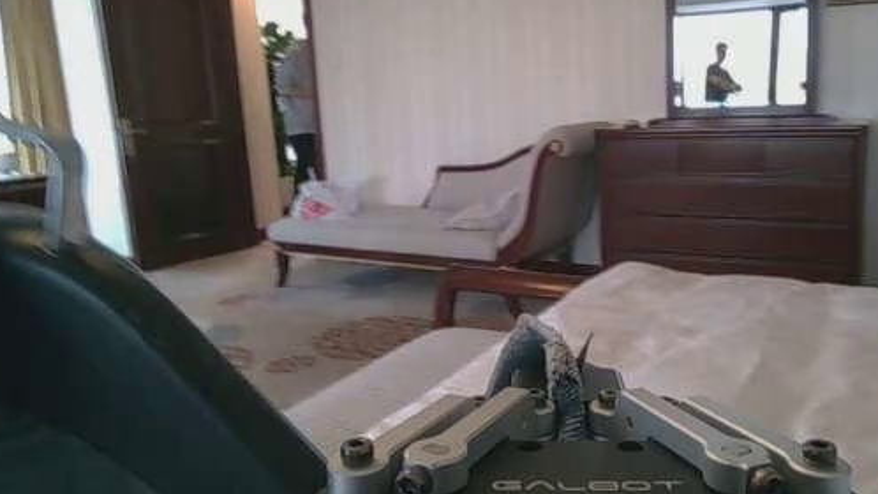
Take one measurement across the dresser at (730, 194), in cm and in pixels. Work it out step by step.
Actual size ~ 111.7 cm
Endpoints: (601, 189), (863, 201)
Apparent size = sqrt((863 - 601)**2 + (201 - 189)**2) = 262 px
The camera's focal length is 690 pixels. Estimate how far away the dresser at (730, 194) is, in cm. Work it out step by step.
Distance = focal length * actual size / apparent size = 690 * 111.7 / 262 = 294.2 cm
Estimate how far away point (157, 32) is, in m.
4.370
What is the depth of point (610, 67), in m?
3.626
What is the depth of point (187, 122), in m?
4.557
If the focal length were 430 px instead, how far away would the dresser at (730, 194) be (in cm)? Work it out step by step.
Distance = focal length * actual size / apparent size = 430 * 111.7 / 262 = 183.3 cm
